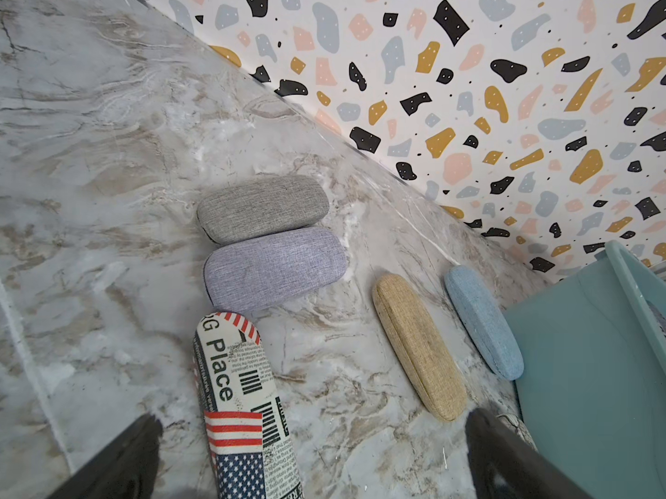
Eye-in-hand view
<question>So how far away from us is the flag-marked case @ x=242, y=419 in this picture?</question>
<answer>21.1cm</answer>
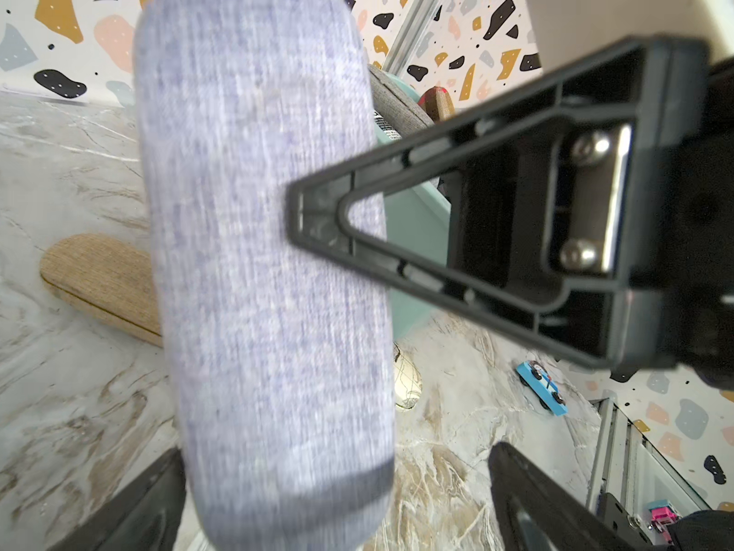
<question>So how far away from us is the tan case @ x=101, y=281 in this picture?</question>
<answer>21.3cm</answer>
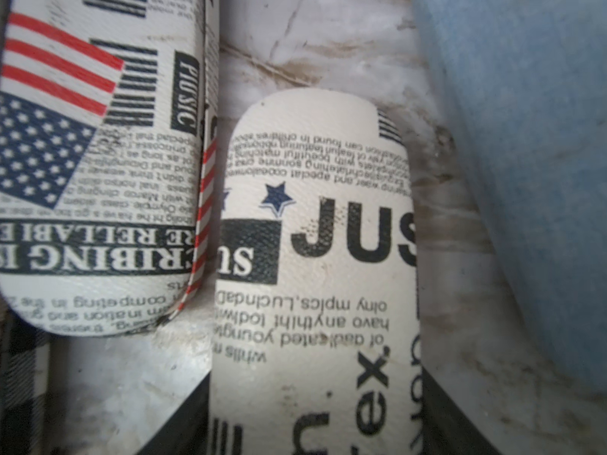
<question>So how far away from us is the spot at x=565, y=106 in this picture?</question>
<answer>7.1cm</answer>
